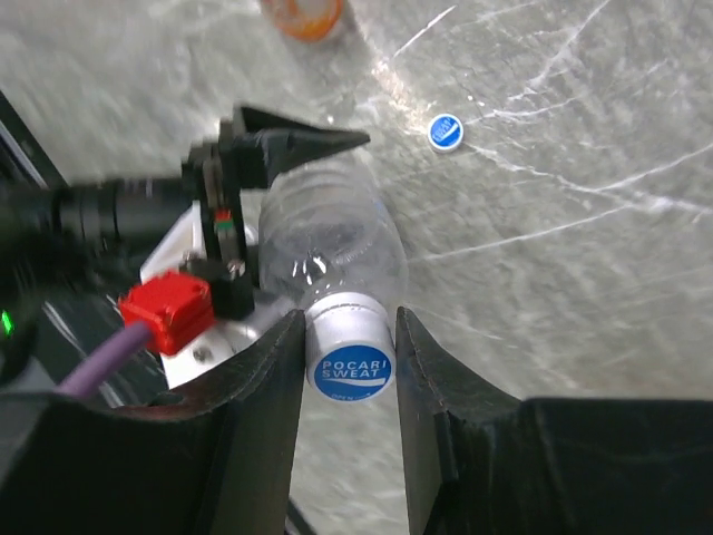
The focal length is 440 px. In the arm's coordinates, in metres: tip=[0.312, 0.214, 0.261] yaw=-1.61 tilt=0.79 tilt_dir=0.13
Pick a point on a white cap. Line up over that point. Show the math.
White cap: at (348, 344)
Spot straight below the gripper: (349, 319)
Gap right in the picture ~ 0.003 m
Gap up in the picture ~ -0.004 m
Picture right, in the arm's axes = (cos(yaw), sin(yaw)) = (cos(-1.61), sin(-1.61)) = (-0.039, -0.999)
Picture up, in the arm's axes = (-sin(yaw), cos(yaw)) = (0.999, -0.039)
Move = gap right * picture right + gap up * picture up = 0.003 * (-0.039, -0.999) + (-0.004) * (0.999, -0.039) = (-0.004, -0.003) m
Target = tip + move = (0.312, 0.214) + (-0.004, -0.003) = (0.308, 0.211) m
Distance to move = sqrt((-0.004)**2 + (-0.003)**2) = 0.005 m
Lined up to begin with (within 0.02 m)? 0.005 < 0.02, so yes
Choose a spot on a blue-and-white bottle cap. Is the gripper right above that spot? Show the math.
Blue-and-white bottle cap: at (447, 127)
Spot straight below the gripper: (349, 319)
Gap right in the picture ~ 0.033 m
Gap up in the picture ~ 0.109 m
Picture right, in the arm's axes = (cos(yaw), sin(yaw)) = (cos(-1.61), sin(-1.61)) = (-0.039, -0.999)
Picture up, in the arm's axes = (-sin(yaw), cos(yaw)) = (0.999, -0.039)
Move = gap right * picture right + gap up * picture up = 0.033 * (-0.039, -0.999) + 0.109 * (0.999, -0.039) = (0.108, -0.037) m
Target = tip + move = (0.312, 0.214) + (0.108, -0.037) = (0.420, 0.177) m
Distance to move = sqrt(0.108**2 + (-0.037)**2) = 0.114 m
Lined up (within 0.02 m)? 0.114 >= 0.02, so no
